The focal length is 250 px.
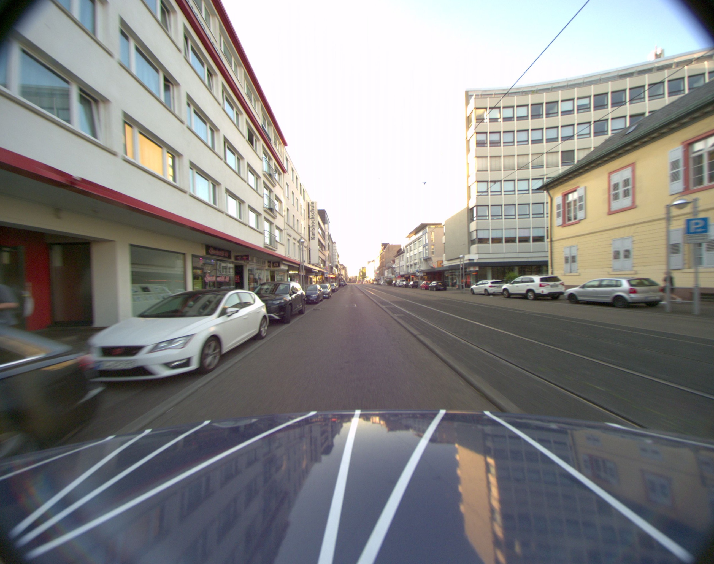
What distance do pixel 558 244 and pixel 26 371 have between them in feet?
85.2

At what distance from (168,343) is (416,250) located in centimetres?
6437

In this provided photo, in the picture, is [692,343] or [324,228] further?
[324,228]

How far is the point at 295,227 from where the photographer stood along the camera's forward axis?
30371 mm

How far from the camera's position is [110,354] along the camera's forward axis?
3613mm

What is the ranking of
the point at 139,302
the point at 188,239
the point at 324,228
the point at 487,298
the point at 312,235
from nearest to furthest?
the point at 139,302 → the point at 188,239 → the point at 487,298 → the point at 312,235 → the point at 324,228

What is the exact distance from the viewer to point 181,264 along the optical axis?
396 inches

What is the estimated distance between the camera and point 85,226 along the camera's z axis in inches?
251

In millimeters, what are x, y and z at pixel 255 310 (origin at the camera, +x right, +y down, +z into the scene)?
(-2780, 684, 6750)

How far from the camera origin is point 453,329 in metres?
7.86

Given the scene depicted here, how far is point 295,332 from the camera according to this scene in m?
8.77

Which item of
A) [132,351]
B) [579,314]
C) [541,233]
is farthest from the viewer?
[541,233]

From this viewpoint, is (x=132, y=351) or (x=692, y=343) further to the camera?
(x=692, y=343)

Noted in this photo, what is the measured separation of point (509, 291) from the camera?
19450mm

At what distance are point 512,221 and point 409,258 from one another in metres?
38.7

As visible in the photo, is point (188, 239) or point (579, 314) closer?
point (188, 239)

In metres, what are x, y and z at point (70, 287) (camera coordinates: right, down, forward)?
(-8.84, 0.10, 7.70)

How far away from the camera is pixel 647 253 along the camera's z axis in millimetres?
13845

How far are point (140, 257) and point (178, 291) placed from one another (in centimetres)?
207

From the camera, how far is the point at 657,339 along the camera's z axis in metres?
6.09

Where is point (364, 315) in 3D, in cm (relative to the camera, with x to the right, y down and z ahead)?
(30, 147, 1216)

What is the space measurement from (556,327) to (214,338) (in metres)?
9.37

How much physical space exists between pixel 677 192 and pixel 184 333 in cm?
2118
